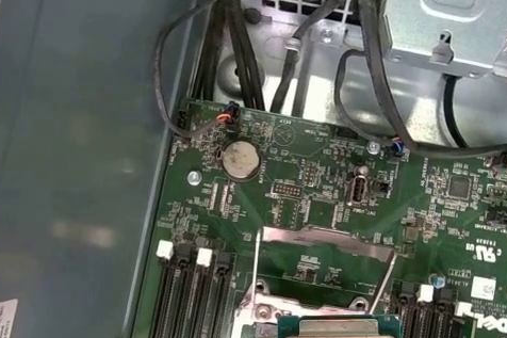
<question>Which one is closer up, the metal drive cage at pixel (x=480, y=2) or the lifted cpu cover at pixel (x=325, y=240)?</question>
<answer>metal drive cage</answer>
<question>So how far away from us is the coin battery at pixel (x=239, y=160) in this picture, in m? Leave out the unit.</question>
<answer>0.228</answer>
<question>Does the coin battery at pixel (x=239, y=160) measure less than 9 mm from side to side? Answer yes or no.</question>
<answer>no</answer>
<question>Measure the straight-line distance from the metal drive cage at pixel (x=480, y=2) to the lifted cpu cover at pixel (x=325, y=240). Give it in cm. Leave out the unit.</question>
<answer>13.3</answer>
